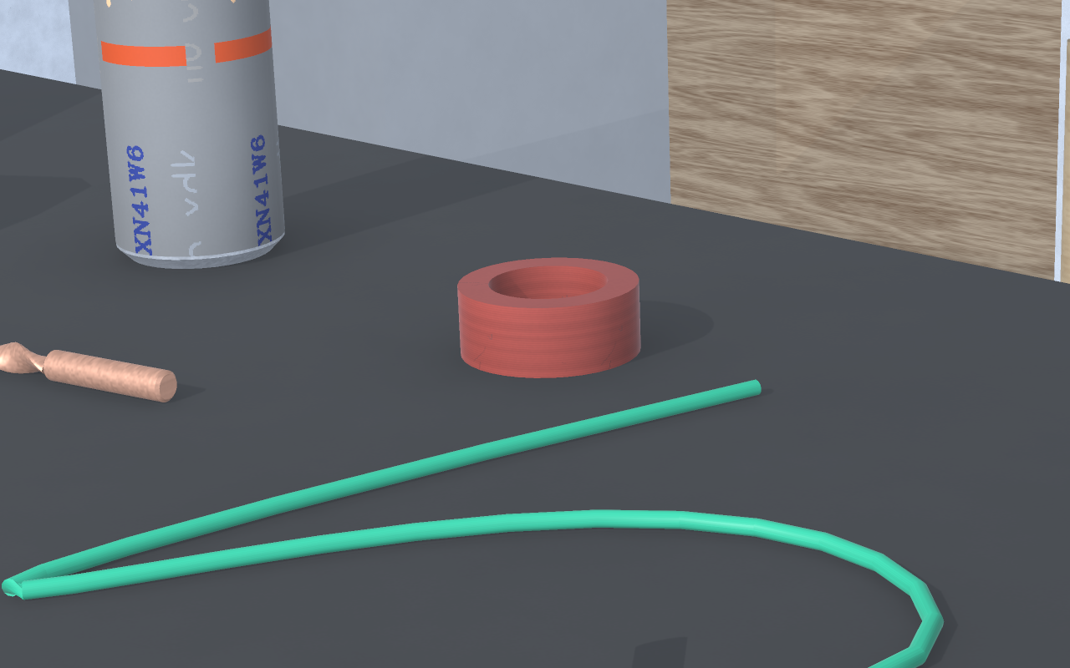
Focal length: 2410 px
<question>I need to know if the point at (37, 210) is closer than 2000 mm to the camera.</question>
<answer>yes</answer>
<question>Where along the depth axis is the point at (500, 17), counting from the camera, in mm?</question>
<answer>3275 mm</answer>
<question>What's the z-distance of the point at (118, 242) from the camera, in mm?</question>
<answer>752 mm</answer>
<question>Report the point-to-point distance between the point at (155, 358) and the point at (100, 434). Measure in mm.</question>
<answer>61 mm</answer>
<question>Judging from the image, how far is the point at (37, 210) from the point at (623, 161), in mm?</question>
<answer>2704 mm</answer>
